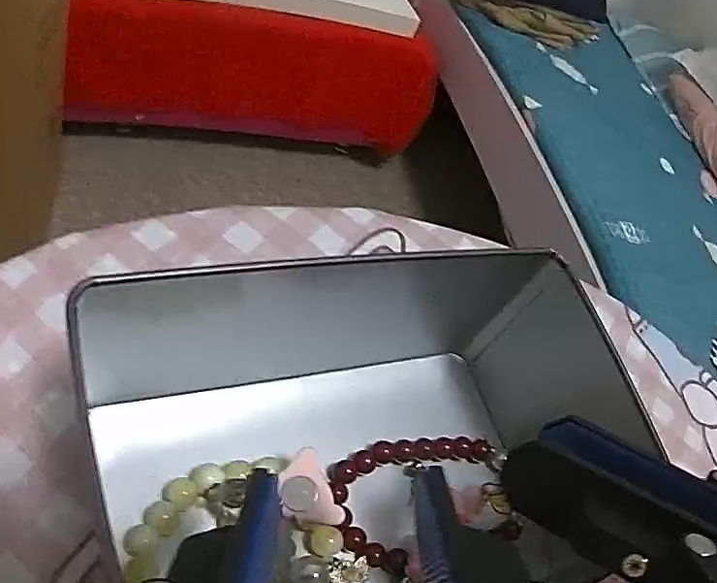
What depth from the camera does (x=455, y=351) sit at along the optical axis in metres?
0.229

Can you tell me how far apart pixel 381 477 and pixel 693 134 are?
4.689 feet

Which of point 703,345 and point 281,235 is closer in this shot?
point 281,235

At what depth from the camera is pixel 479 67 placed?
1142mm

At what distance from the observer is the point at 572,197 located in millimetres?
920

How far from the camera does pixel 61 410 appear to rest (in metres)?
0.166

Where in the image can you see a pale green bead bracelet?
(156, 531)

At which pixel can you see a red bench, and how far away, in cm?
(243, 65), 108.8 cm

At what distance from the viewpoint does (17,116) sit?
665 mm

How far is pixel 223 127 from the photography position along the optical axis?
3.975 feet

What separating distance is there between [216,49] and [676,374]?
3.295ft

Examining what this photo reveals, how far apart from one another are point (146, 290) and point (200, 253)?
0.094 m

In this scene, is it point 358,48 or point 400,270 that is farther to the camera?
point 358,48

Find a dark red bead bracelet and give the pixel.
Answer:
[418, 453]

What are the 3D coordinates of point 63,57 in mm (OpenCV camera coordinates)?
(-500, -408, 884)

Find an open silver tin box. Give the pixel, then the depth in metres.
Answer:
(272, 307), 0.153 metres

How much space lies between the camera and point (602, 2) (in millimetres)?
1197

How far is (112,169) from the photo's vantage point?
114.5cm

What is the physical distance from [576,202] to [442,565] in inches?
35.79

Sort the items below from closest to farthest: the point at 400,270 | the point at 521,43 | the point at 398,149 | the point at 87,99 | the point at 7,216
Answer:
the point at 400,270
the point at 7,216
the point at 87,99
the point at 521,43
the point at 398,149

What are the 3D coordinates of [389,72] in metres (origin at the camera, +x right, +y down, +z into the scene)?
(0.063, -0.454, 1.185)
